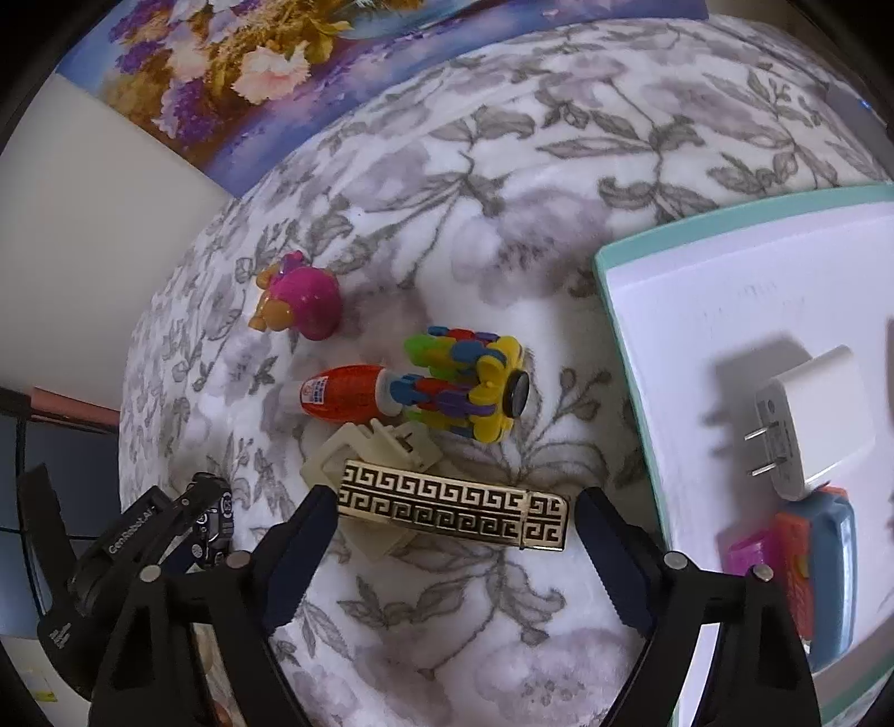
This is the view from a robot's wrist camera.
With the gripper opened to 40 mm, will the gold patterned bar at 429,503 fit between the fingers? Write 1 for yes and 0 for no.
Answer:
1
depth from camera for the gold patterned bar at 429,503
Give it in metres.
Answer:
0.109 m
